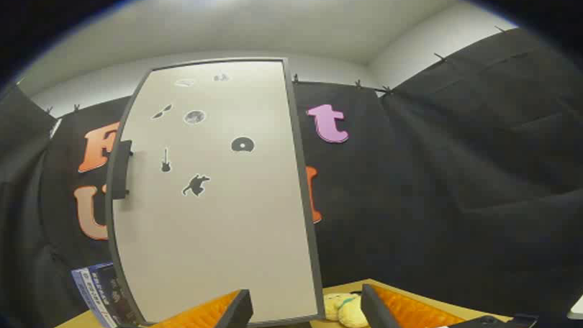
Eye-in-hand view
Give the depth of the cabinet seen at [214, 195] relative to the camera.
39.1 cm
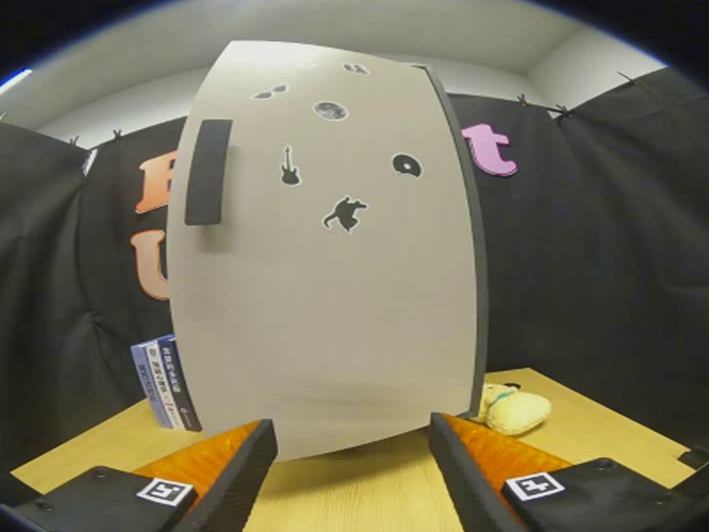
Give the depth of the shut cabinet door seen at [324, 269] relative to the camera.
35.8 cm
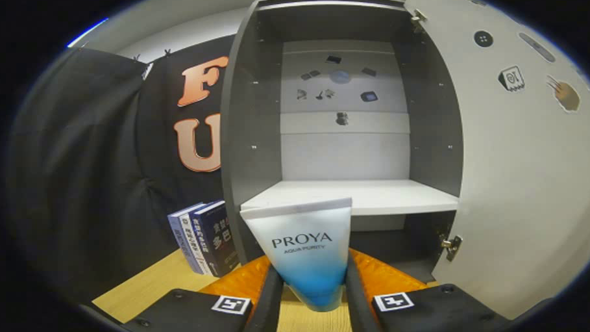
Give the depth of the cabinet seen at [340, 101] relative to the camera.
61.1 cm
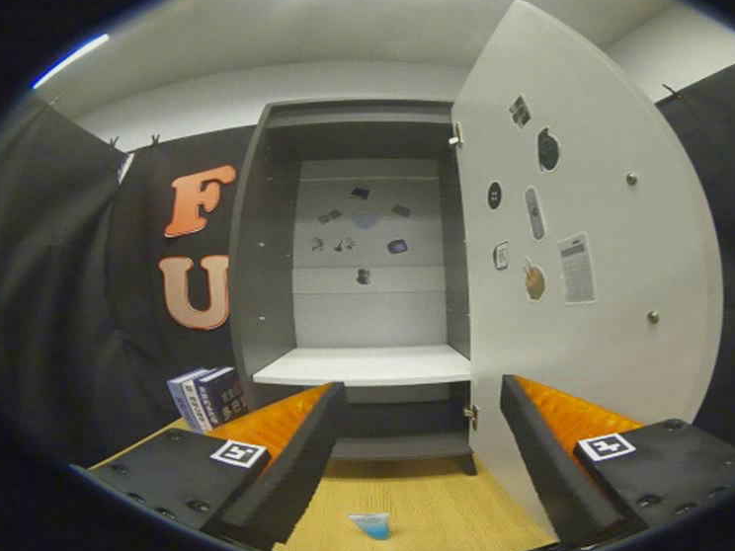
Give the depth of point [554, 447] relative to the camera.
7.5 cm
